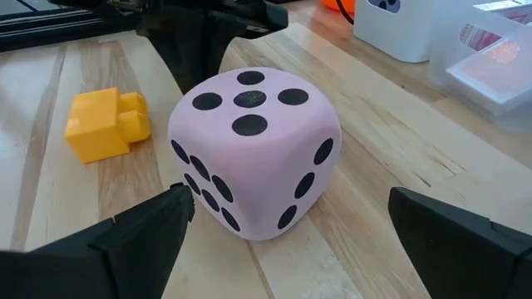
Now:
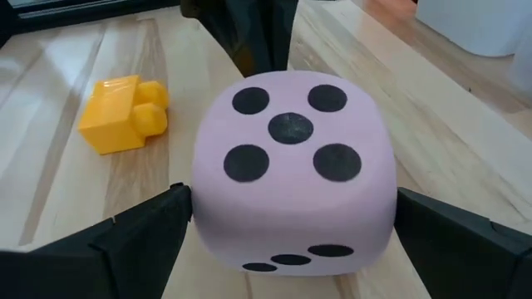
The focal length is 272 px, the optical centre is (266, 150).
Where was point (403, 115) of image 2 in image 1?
[356, 109]
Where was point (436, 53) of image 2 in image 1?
[374, 61]
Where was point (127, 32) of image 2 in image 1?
[90, 54]
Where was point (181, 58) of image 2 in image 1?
[152, 75]
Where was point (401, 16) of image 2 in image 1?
[342, 34]
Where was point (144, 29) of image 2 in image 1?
[107, 50]
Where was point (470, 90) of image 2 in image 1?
[403, 87]
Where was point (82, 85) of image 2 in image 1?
[50, 104]
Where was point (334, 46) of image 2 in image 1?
[291, 59]
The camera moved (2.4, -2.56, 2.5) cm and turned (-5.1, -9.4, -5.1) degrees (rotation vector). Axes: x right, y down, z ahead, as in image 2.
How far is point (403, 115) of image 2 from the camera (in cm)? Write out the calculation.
Match in image 1: (356, 109)
Lens distortion: small
Corrected for the turn = (356, 109) rotated by (5.1, 9.4, 5.1) degrees = (416, 91)
Shift in y = 91 - 115 = -24 px
Pixels from centre = 91 - 150 = -59 px
Depth = (focal length * move down - pixels from centre * move ahead) / shift = (272 * (-2.56) - (-59) * 2.5) / (-24) = (-696.32 - (-147.5)) / (-24) = -548.82 / (-24) = 22.9 cm
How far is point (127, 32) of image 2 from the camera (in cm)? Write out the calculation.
Match in image 1: (90, 54)
Lens distortion: small
Corrected for the turn = (90, 54) rotated by (5.1, 9.4, 5.1) degrees = (152, 22)
Shift in x = 152 - 127 = 25 px
Pixels from centre = 152 - 266 = -114 px
Depth = (focal length * move right - pixels from centre * move ahead) / shift = (272 * 2.4 - (-114) * 2.5) / 25 = (652.8 - (-285)) / 25 = 937.8 / 25 = 37.5 cm
